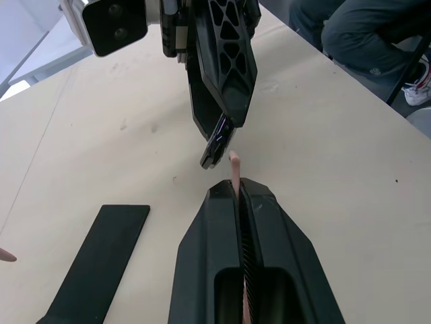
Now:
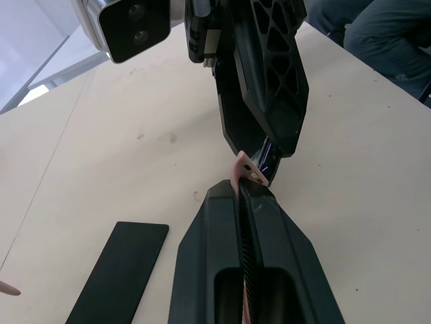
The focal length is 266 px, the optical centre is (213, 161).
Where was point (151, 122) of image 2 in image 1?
[133, 114]
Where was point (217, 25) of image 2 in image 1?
[184, 22]
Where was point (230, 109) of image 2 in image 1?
[198, 96]
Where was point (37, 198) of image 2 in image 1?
[23, 189]
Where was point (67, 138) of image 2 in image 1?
[51, 131]
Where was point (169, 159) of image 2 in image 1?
[150, 147]
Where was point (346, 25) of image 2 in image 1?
[324, 22]
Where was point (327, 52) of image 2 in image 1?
[296, 47]
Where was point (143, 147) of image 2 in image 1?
[125, 137]
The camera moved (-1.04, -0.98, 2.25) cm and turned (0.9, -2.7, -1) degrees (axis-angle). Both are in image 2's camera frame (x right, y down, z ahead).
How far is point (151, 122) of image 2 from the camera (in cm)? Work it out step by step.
In image 1: (133, 114)
Lens distortion: small
Corrected for the turn = (133, 114) rotated by (-0.9, 2.7, 1) degrees = (147, 118)
Disparity in x = 147 - 151 = -4 px, too small to triangulate
Depth by eye ≈ 34.5 cm
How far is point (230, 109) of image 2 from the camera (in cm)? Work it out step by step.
In image 1: (198, 96)
Lens distortion: small
Corrected for the turn = (198, 96) rotated by (-0.9, 2.7, 1) degrees = (212, 100)
Disparity in x = 212 - 230 = -18 px
Pixels from centre = 212 - 213 = -1 px
Depth = (focal length · move right - pixels from centre · move ahead) / disparity = (266 · (-1.04) - (-1) · 2.25) / (-18) = (-276.64 - (-2.25)) / (-18) = -274.39 / (-18) = 15.2 cm
